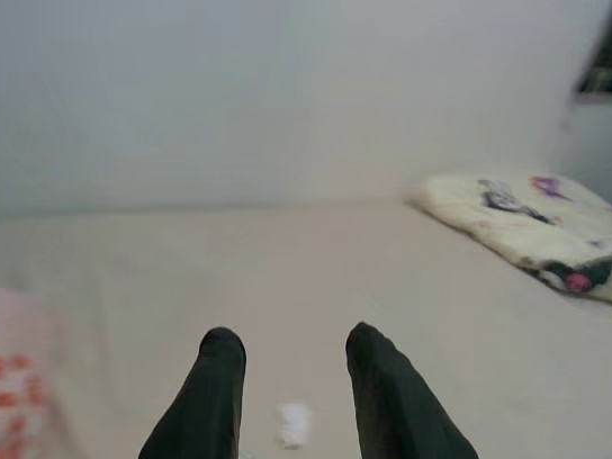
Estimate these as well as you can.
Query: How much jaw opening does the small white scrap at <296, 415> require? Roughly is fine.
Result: 4 centimetres
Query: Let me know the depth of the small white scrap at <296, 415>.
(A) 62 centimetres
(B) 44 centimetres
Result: A
